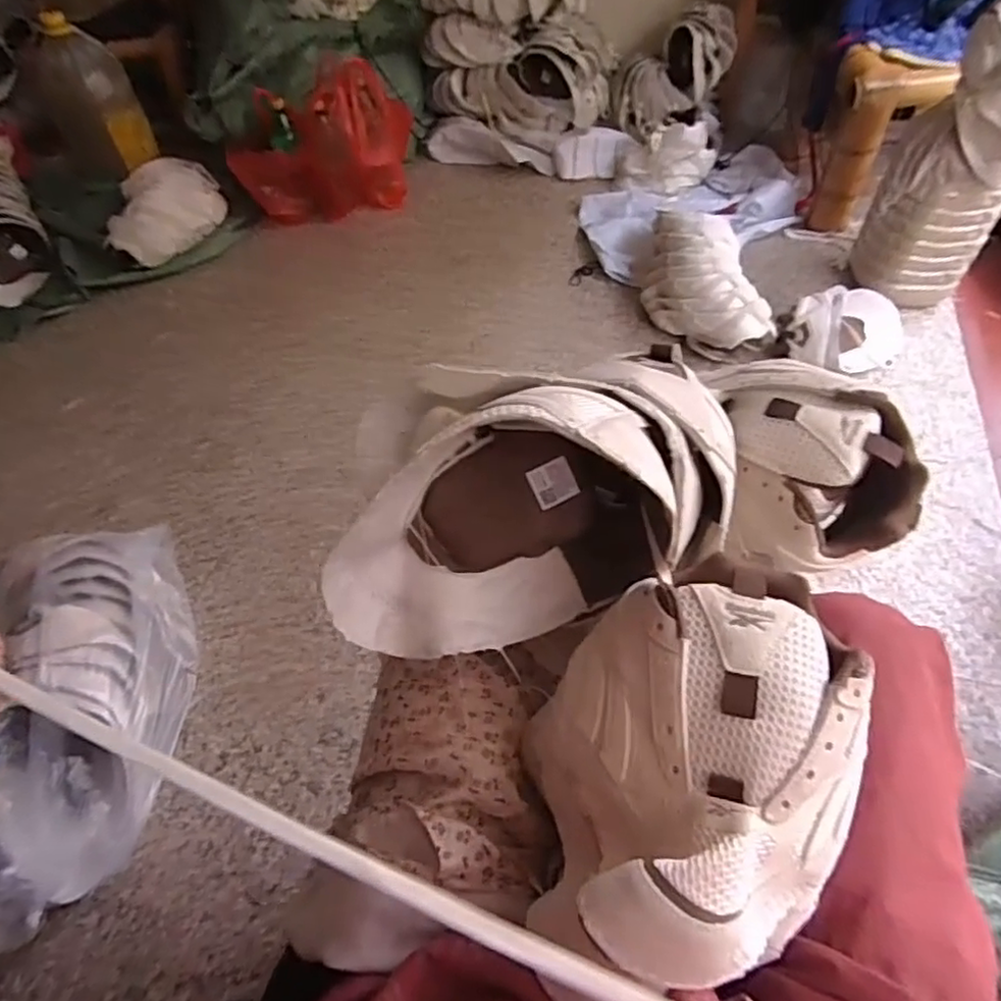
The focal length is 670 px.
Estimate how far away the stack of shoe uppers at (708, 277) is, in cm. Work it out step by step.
Edges: (709, 214), (709, 359)
True span ≈ 28.0 cm
Span in the image = 359 − 214 = 145 px
Depth = focal length × true span ÷ span in the image = 670 × 28.0 ÷ 145 = 129.4 cm
